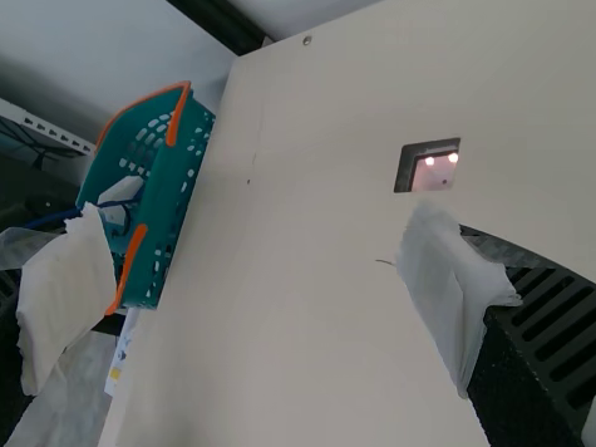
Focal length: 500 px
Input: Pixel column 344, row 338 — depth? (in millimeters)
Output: 461 mm
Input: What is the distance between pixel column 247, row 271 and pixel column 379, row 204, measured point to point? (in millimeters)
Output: 188 mm
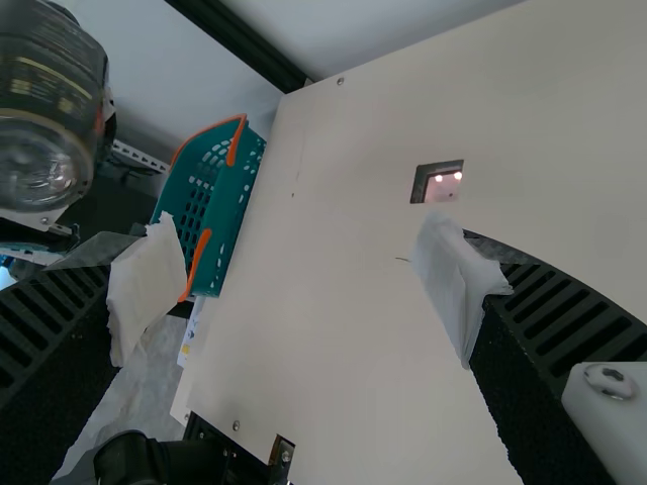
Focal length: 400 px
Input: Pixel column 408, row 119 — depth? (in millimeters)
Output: 521 mm
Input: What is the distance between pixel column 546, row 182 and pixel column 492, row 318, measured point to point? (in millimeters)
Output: 350 mm
